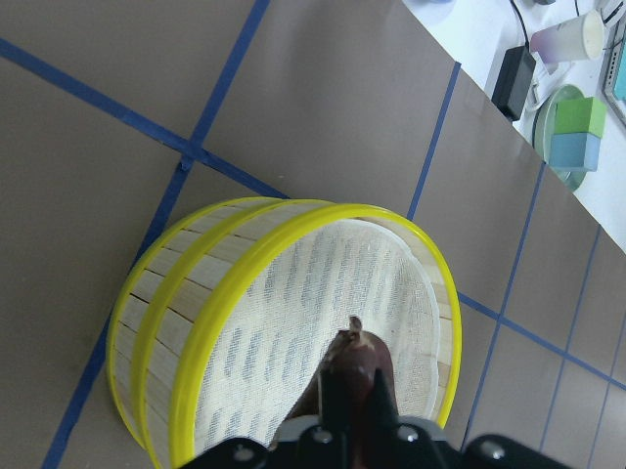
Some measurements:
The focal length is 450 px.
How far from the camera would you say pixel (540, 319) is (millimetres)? 683 mm.
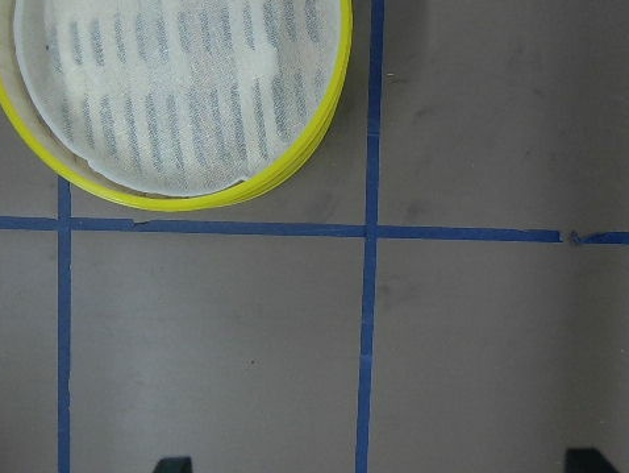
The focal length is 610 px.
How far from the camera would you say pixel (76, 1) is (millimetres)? 414 mm.
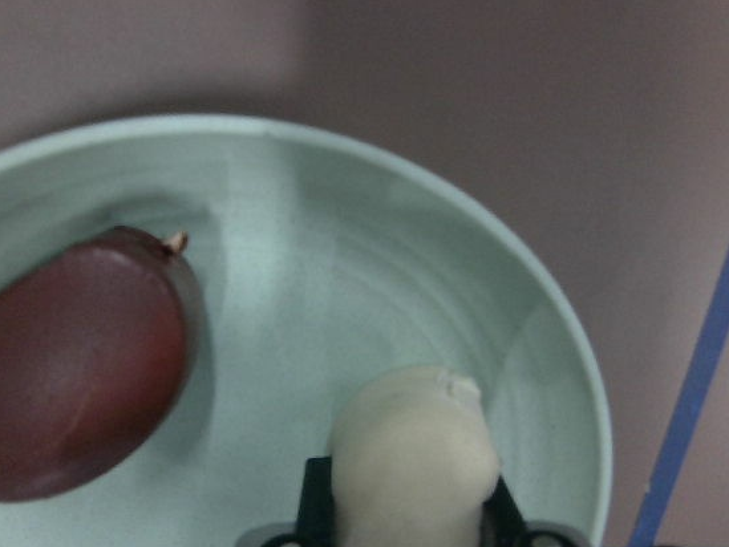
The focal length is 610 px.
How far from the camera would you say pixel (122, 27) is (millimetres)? 132 mm.
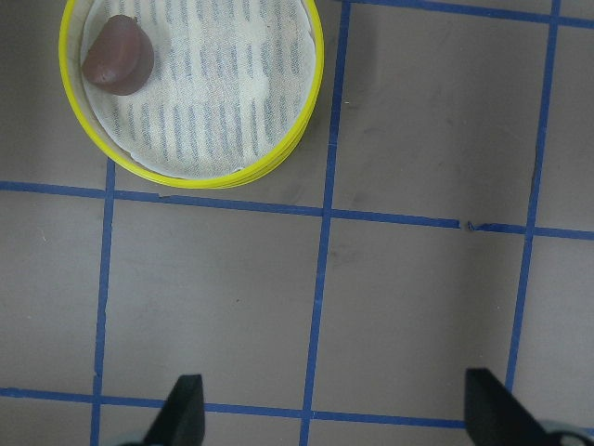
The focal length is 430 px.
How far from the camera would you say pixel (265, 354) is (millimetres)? 497 mm.
